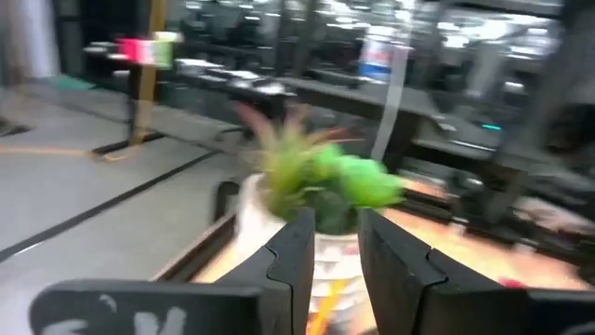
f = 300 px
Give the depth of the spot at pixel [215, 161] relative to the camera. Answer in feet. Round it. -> From the look of it, the spot at pixel [215, 161] is 9 ft from the camera.
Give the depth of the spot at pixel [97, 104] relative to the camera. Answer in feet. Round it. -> From the look of it, the spot at pixel [97, 104] is 11 ft from the camera.
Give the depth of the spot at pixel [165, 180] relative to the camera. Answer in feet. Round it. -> From the look of it, the spot at pixel [165, 180] is 7 ft from the camera.
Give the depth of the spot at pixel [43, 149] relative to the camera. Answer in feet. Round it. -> From the look of it, the spot at pixel [43, 149] is 7 ft from the camera.
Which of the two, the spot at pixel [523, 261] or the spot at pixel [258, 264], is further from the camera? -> Between the spot at pixel [258, 264] and the spot at pixel [523, 261], the one that lies farther from the camera is the spot at pixel [523, 261].
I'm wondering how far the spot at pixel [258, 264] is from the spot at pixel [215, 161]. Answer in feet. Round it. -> Going straight from the spot at pixel [215, 161] to the spot at pixel [258, 264] covers 9 ft.
